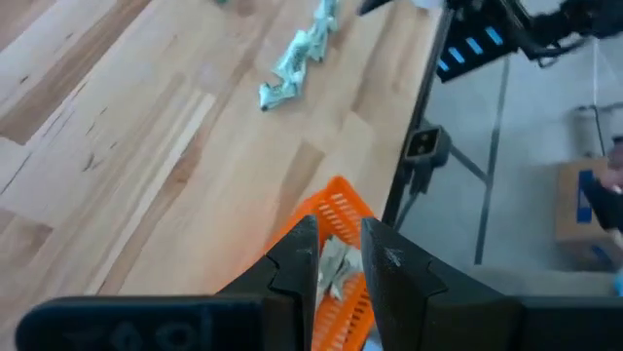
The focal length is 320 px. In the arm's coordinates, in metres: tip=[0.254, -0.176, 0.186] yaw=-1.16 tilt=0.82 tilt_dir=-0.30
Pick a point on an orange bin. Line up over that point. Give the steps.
Orange bin: pixel (345, 318)
Where the gripper would land: (194, 246)
Gap right in the image ≈ 0.131 m
Gap up in the image ≈ -0.063 m
Image right, in the arm's axes = (cos(yaw), sin(yaw)) = (cos(-1.16), sin(-1.16)) = (0.399, -0.917)
Image up, in the arm's axes = (-sin(yaw), cos(yaw)) = (0.917, 0.399)
Move = gap right × image right + gap up × image up = 0.131 × (0.399, -0.917) + (-0.063) × (0.917, 0.399) = (-0.006, -0.145) m
Goal = tip + move = (0.254, -0.176) + (-0.006, -0.145) = (0.248, -0.321) m
Distance to move = √((-0.006)² + (-0.145)²) = 0.145 m
Lined up to begin with (within 0.02 m)? 0.145 ≥ 0.02, so no
